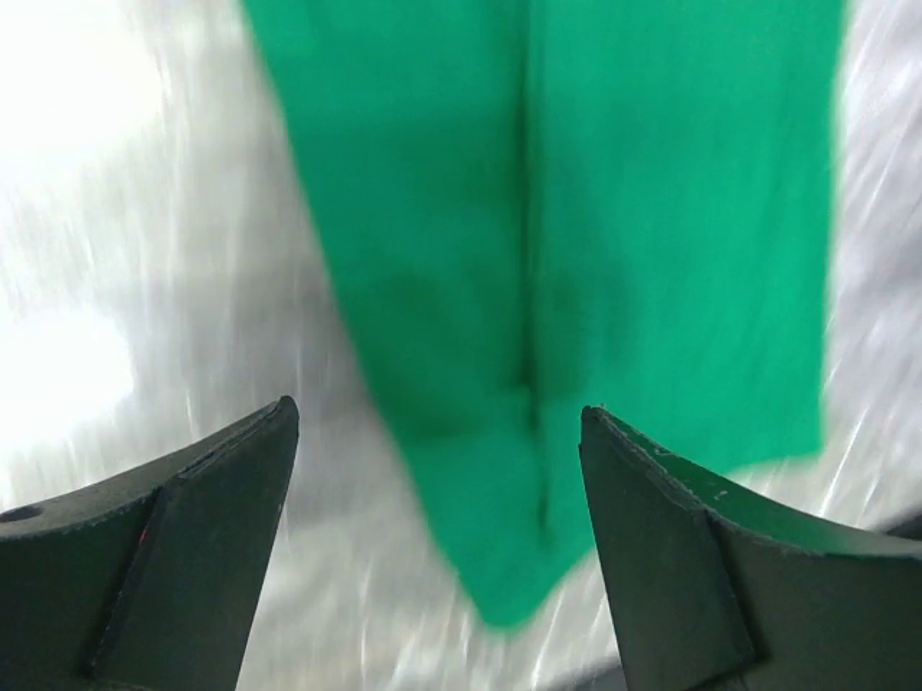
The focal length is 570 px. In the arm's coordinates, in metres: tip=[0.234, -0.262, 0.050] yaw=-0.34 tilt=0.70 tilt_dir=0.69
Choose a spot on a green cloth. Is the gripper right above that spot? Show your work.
Green cloth: at (571, 197)
Spot straight below the gripper: (395, 372)
Error right in the image: about 0.060 m
Error up in the image: about 0.054 m
Image right, in the arm's axes = (cos(yaw), sin(yaw)) = (cos(-0.34), sin(-0.34)) = (0.943, -0.333)
Image up, in the arm's axes = (-sin(yaw), cos(yaw)) = (0.333, 0.943)
Move = error right * image right + error up * image up = 0.060 * (0.943, -0.333) + 0.054 * (0.333, 0.943) = (0.075, 0.031) m
New position = tip + move = (0.234, -0.262) + (0.075, 0.031) = (0.309, -0.231) m
Distance to move = sqrt(0.075^2 + 0.031^2) = 0.081 m
Lined up (within 0.02 m)? 0.081 >= 0.02, so no
